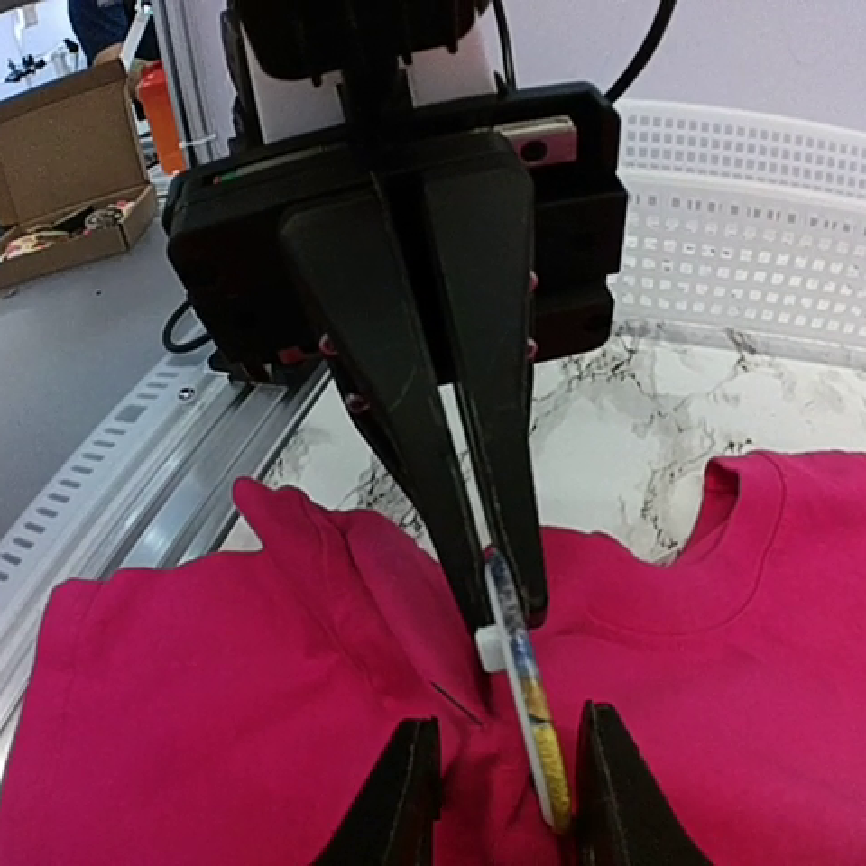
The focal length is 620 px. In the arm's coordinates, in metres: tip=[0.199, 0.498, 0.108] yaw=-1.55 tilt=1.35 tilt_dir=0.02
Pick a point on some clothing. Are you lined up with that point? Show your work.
Clothing: at (843, 681)
Going straight down, the gripper lands at: (496, 855)
Offset right in the image ≈ 0.124 m
Offset up in the image ≈ 0.044 m
Image right, in the arm's axes = (cos(yaw), sin(yaw)) = (cos(-1.55), sin(-1.55)) = (0.021, -1.000)
Image up, in the arm's axes = (-sin(yaw), cos(yaw)) = (1.000, 0.021)
Move = offset right × image right + offset up × image up = 0.124 × (0.021, -1.000) + 0.044 × (1.000, 0.021) = (0.047, -0.123) m
Goal = tip + move = (0.199, 0.498) + (0.047, -0.123) = (0.246, 0.375) m
Length of the move = √(0.047² + (-0.123)²) = 0.132 m
Lined up (within 0.02 m)? 0.132 ≥ 0.02, so no
